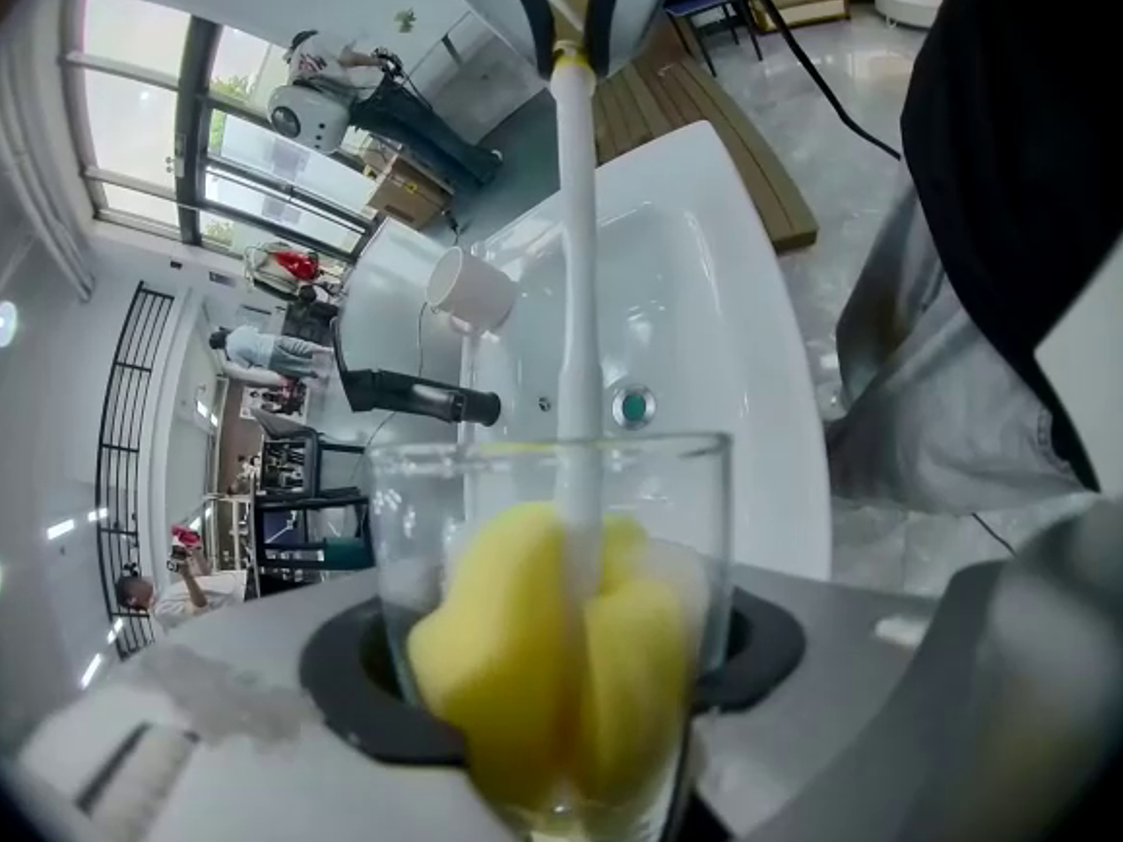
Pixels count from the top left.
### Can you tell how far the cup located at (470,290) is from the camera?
33.3 centimeters

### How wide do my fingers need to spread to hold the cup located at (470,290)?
11.0 centimeters

